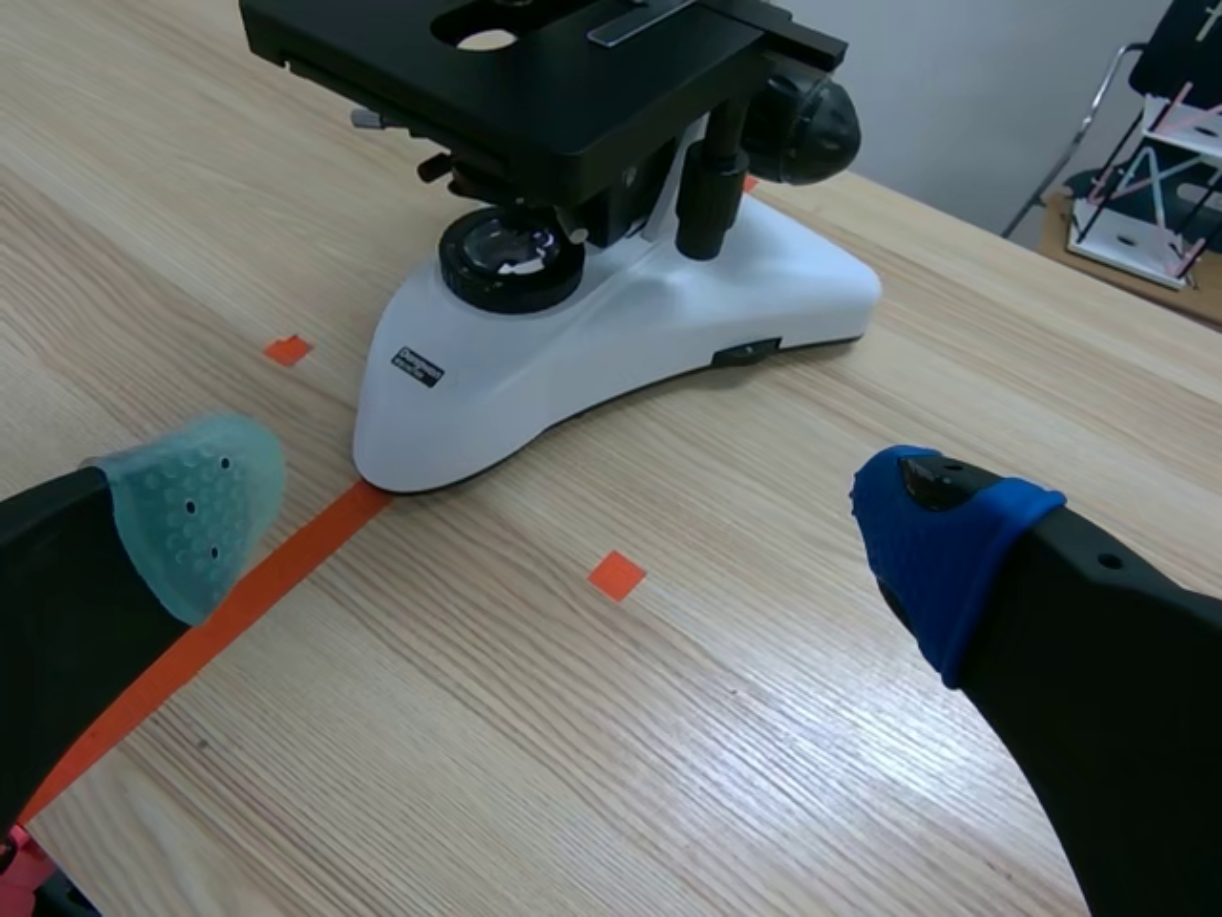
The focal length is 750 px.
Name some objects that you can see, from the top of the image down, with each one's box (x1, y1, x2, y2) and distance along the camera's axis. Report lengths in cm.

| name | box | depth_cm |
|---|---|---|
| orange tape | [263, 334, 313, 367] | 39.3 |
| orange tape | [19, 481, 391, 823] | 32.1 |
| orange tape | [588, 550, 645, 602] | 33.4 |

